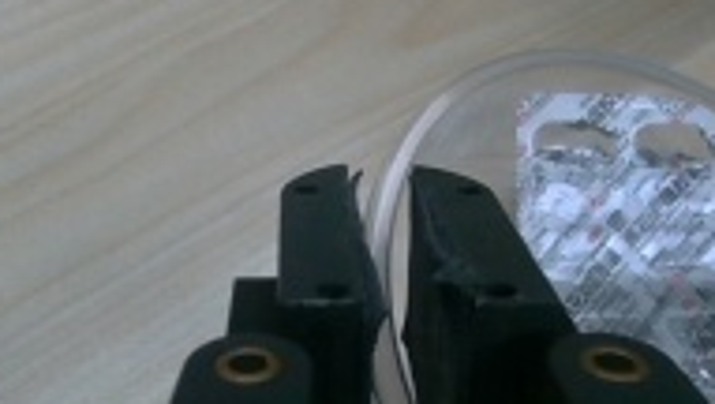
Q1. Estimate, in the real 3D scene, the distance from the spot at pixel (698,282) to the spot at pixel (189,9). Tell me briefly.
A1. About 0.151m apart.

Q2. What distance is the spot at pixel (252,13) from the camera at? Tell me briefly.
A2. Somewhere near 0.230m.

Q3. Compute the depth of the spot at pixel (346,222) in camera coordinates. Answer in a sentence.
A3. The camera is 0.098m from the spot at pixel (346,222).

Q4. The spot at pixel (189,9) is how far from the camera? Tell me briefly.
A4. About 0.226m.

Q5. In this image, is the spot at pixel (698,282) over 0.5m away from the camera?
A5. no

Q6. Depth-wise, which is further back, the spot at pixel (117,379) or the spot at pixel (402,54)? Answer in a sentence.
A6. I think the spot at pixel (402,54).

